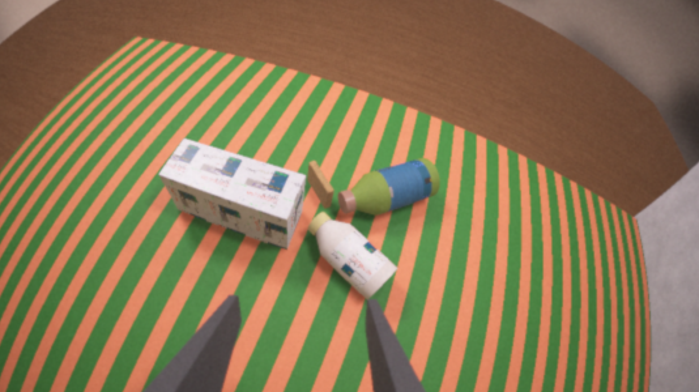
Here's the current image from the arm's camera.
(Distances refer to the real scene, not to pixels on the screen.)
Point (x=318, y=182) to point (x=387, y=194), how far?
9.5 centimetres
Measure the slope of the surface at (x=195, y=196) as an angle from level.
90°
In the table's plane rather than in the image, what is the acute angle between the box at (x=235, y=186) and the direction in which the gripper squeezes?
16°
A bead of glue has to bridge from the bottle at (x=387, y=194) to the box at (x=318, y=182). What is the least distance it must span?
0.8 centimetres
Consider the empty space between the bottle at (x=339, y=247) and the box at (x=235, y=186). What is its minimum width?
1.8 centimetres
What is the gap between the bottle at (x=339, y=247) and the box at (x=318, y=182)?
2.3 centimetres
